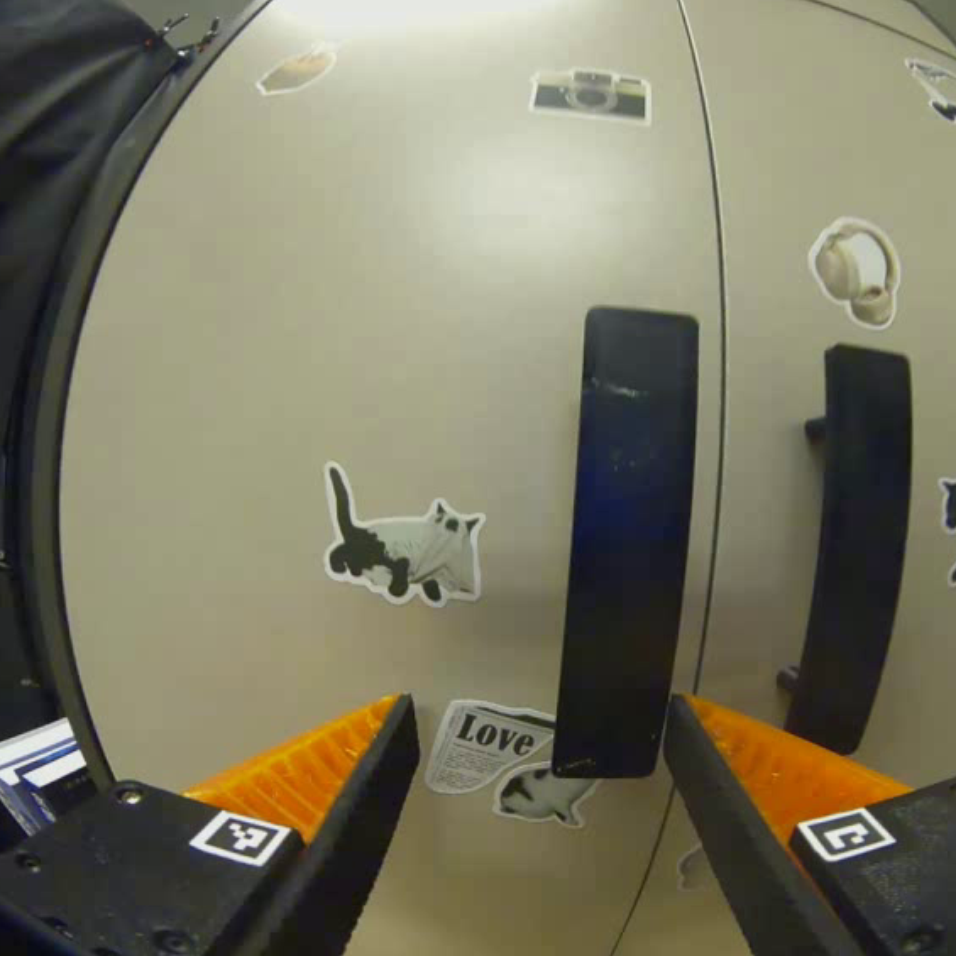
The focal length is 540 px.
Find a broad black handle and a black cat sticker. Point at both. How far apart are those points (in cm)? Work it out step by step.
Broad black handle: at (643, 342), depth: about 12.3 cm
Black cat sticker: at (410, 557), depth: about 16.7 cm
Difference across the image: about 9.3 cm
Depth difference = 16.7 - 12.3 = 4.4 cm
Straight-line distance = sqrt(difference across the image^2 + depth difference^2) = sqrt(9.3^2 + 4.4^2) = 10.3 cm
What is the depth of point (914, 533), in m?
0.173
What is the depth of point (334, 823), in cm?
7.2
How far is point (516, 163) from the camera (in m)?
0.176
